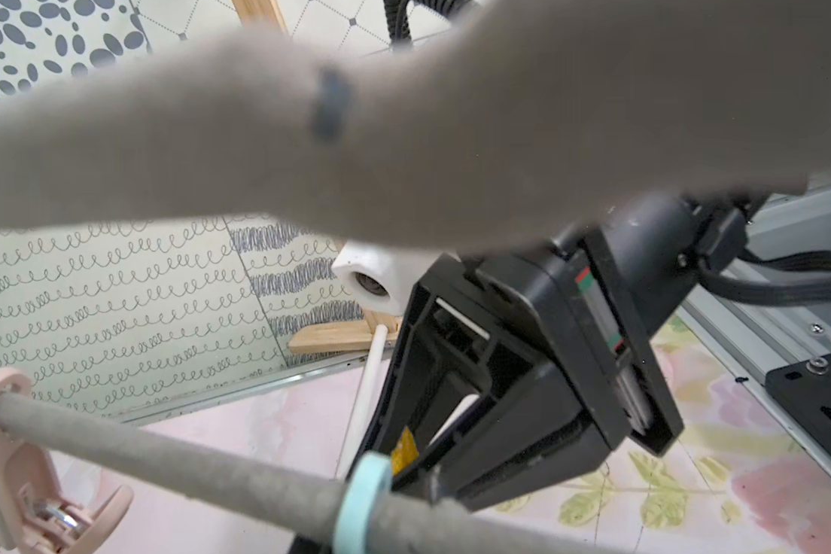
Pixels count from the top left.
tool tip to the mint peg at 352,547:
32 millimetres
